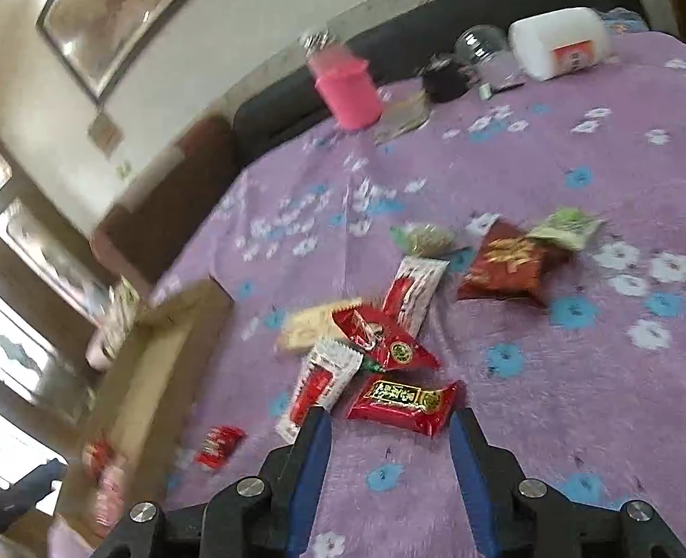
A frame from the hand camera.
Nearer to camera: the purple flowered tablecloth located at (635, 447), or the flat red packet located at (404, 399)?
The purple flowered tablecloth sits closer.

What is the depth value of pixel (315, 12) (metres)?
It's about 1.379 metres away.

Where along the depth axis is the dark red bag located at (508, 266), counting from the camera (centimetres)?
Somewhere near 18.1 centimetres.

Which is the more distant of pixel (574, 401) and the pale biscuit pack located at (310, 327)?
I'd go with the pale biscuit pack located at (310, 327).

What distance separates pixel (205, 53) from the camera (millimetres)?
It's roughly 1606 millimetres from the lens.

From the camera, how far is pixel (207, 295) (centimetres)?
Looks like 36.6 centimetres.

